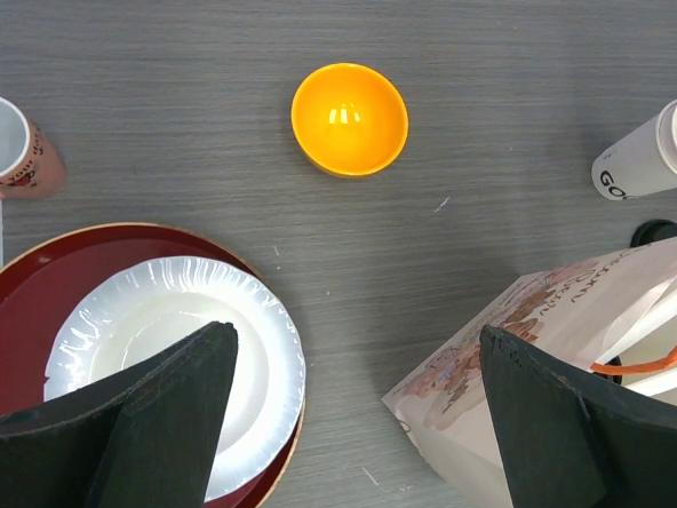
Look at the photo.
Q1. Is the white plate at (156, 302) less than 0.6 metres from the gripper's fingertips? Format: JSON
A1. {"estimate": true}

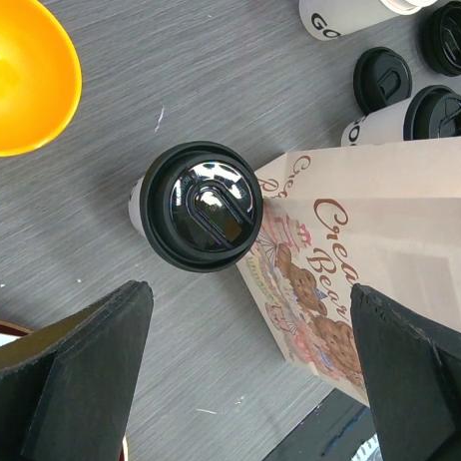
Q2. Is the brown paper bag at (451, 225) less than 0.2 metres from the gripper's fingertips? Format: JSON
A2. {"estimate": true}

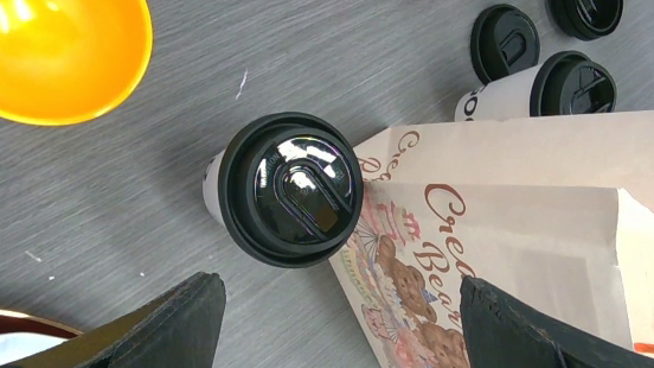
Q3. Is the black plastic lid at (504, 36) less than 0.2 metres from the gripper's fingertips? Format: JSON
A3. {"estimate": false}

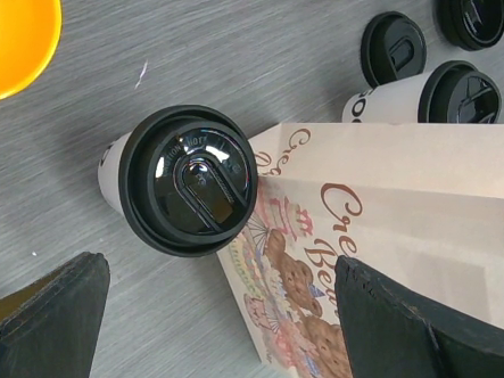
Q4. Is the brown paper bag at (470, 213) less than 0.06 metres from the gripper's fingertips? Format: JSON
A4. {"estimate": false}

